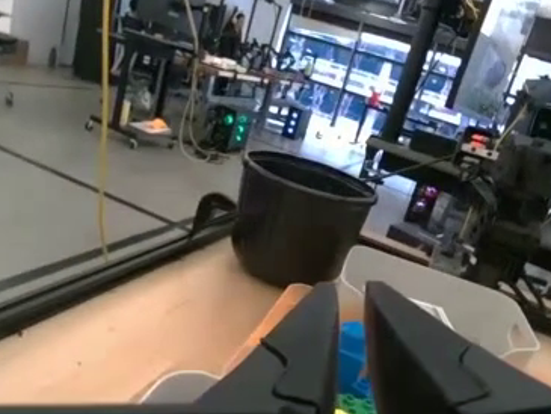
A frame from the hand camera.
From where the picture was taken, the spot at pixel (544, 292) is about 0.87 m away.
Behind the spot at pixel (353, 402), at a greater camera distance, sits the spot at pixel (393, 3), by 4.74 m.
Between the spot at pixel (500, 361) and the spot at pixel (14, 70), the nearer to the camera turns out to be the spot at pixel (500, 361).
